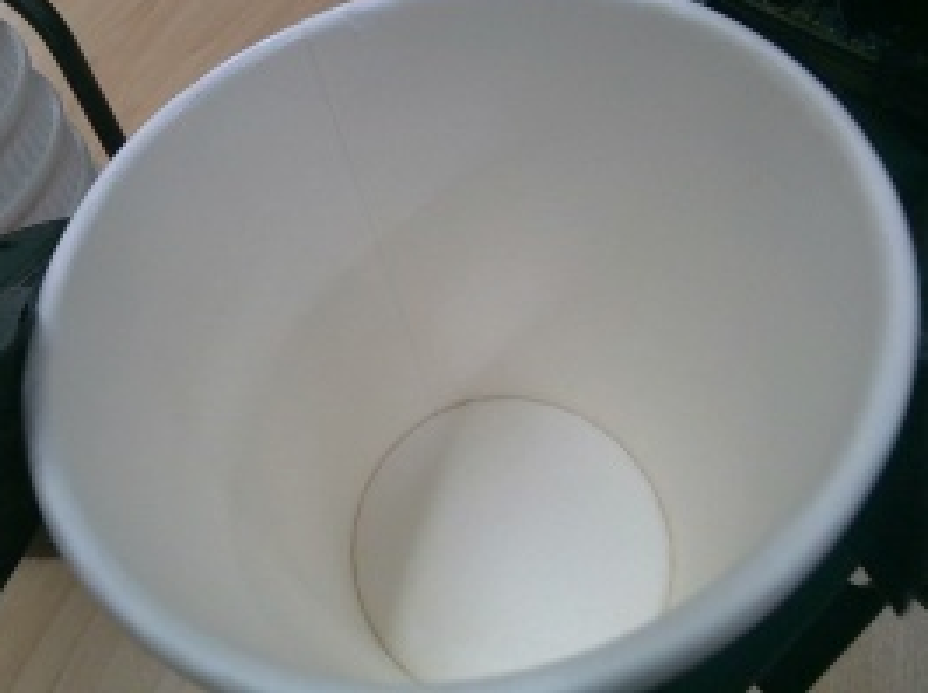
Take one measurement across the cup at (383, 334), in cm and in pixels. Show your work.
True size: about 7.5 cm
Opposite edges: (36, 334), (915, 334)
Apparent size = 915 - 36 = 879 px
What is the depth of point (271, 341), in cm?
9.8
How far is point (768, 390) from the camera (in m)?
0.076
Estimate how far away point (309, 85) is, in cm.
8.7
